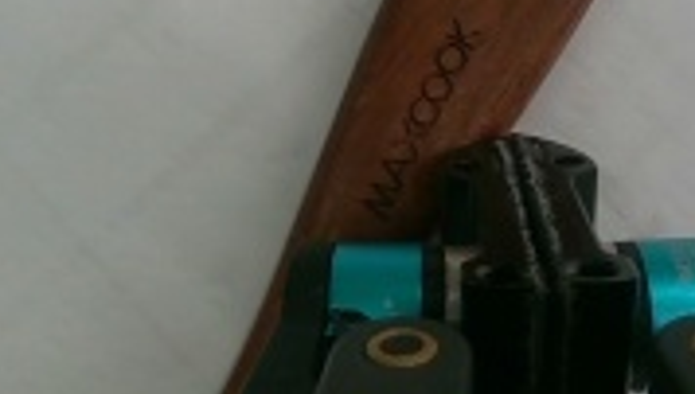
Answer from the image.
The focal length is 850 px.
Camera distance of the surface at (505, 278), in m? 0.07 meters
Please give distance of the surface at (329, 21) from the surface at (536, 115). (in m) 0.03 meters
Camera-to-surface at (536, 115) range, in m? 0.11 meters
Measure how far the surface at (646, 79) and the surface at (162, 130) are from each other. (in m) 0.06 meters
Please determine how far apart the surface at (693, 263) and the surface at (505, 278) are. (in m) 0.02 meters
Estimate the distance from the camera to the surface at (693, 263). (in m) 0.08 meters
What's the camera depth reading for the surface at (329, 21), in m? 0.11 meters
